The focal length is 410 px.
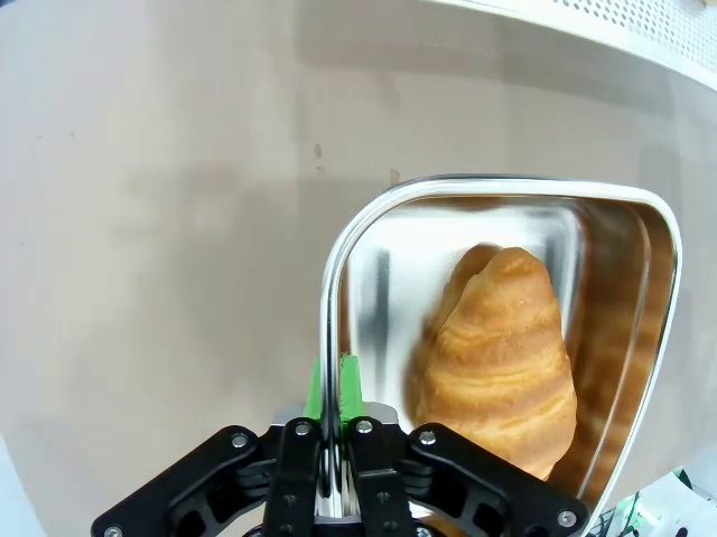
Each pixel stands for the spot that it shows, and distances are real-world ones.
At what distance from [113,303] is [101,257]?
0.035m

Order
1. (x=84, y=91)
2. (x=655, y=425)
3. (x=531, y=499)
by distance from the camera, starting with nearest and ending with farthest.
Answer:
(x=531, y=499) < (x=84, y=91) < (x=655, y=425)

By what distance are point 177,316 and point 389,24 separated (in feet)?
0.896

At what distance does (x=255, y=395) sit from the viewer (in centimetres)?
29.3

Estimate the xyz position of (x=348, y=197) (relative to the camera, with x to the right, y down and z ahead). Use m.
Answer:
(-0.007, -0.055, 0.286)

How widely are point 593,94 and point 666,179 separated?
0.136 m

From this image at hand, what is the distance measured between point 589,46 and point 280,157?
12.49 inches

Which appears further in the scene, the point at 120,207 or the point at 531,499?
the point at 120,207

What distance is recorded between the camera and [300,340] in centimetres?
29.4

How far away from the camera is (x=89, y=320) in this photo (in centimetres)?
26.1

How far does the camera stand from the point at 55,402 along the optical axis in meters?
0.260

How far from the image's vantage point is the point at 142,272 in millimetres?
266

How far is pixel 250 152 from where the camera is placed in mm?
270

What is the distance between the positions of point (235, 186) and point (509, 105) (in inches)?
8.89

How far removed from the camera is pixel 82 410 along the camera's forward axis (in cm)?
26.6

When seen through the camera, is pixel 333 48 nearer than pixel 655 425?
Yes

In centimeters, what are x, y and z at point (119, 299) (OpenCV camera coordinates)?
(-17.7, 1.8, 26.4)

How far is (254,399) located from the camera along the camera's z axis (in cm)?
29.4

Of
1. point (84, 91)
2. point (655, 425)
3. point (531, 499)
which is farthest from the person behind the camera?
point (655, 425)

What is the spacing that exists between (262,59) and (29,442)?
0.383 metres

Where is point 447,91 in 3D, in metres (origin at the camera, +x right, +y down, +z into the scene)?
(0.069, -0.143, 0.290)

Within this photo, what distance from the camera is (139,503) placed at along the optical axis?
0.073 metres
